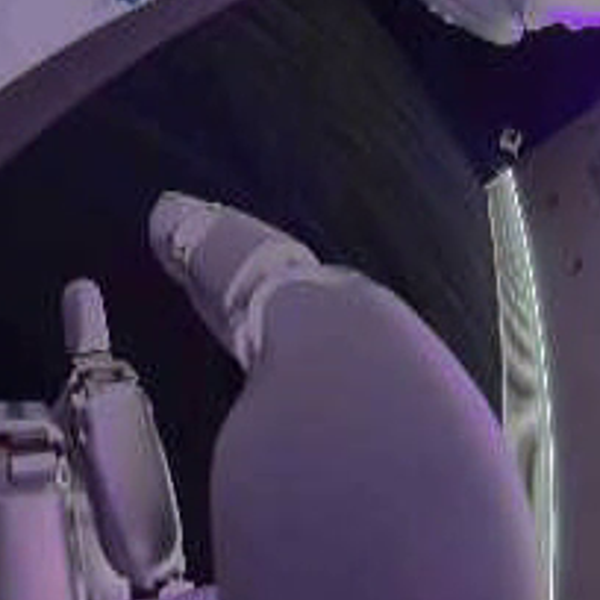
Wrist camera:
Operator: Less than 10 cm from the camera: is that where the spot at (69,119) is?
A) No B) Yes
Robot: A)
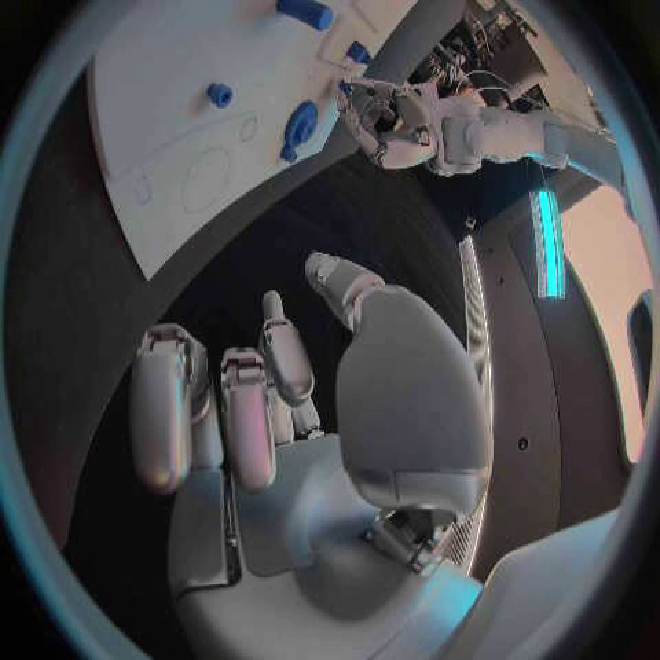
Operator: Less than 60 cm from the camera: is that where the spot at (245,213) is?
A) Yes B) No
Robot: A)
